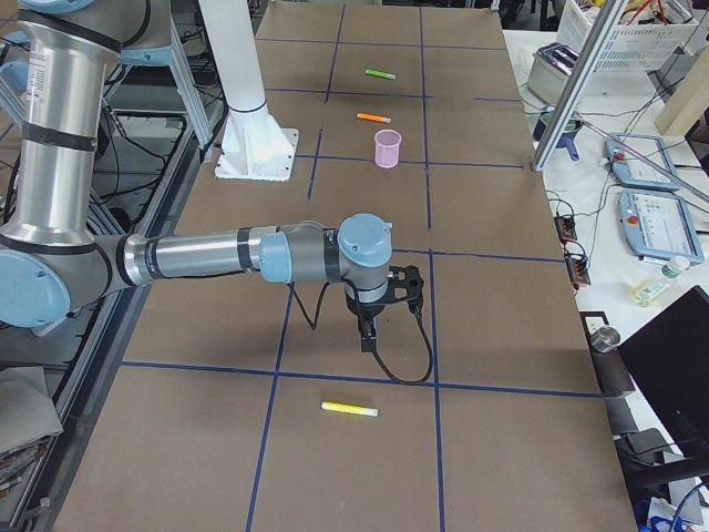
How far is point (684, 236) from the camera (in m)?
1.385
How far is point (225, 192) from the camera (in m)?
1.390
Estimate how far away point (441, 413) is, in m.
0.969
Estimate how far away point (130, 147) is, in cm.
260.2
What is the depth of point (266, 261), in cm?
59.1
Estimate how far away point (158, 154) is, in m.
2.558
